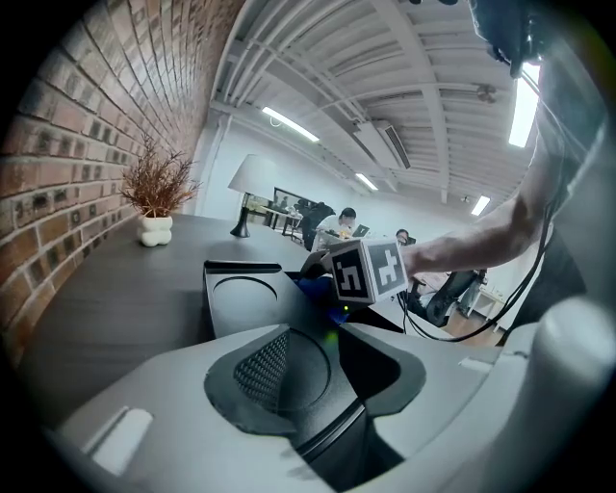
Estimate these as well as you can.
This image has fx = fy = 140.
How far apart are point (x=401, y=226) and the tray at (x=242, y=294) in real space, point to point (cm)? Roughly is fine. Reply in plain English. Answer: It's about 502 cm.
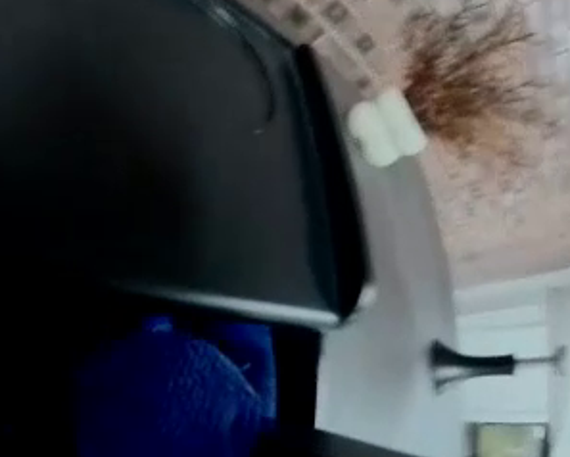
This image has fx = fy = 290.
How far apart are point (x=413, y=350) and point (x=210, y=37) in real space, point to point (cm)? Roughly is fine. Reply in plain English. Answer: It's about 43 cm.
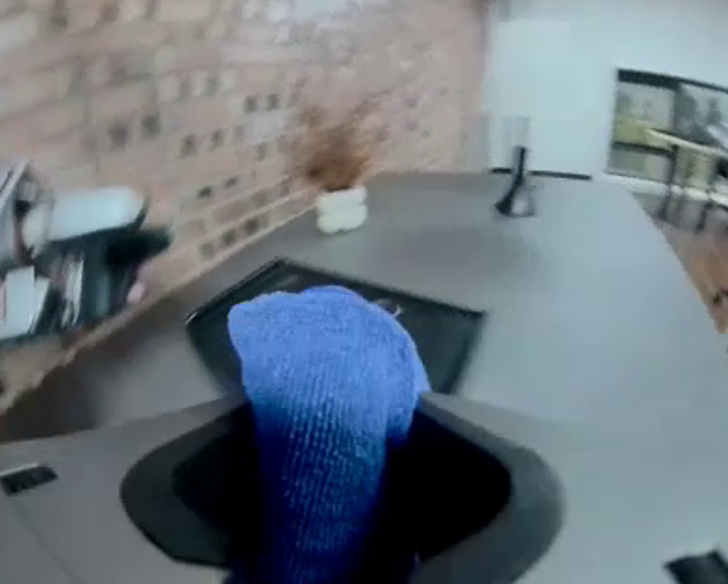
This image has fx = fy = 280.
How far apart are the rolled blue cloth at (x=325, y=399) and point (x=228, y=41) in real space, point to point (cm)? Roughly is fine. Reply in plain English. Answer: It's about 79 cm.
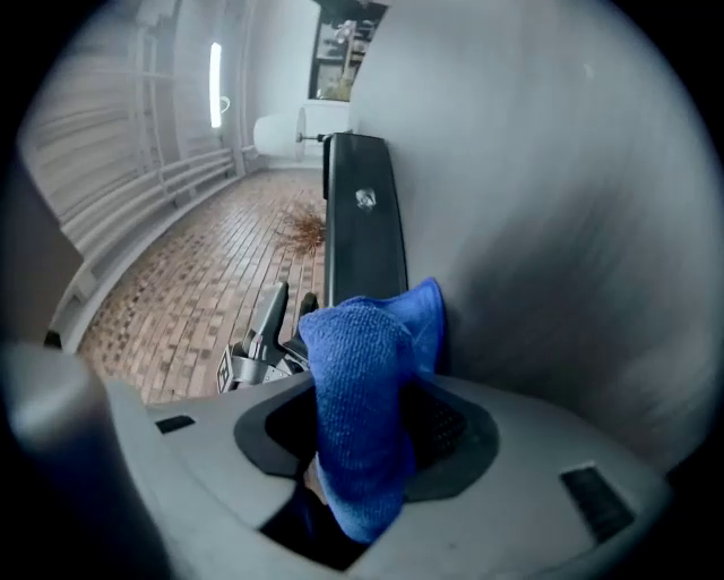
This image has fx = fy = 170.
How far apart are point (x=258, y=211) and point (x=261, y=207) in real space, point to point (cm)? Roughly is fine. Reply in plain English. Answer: It's about 8 cm.
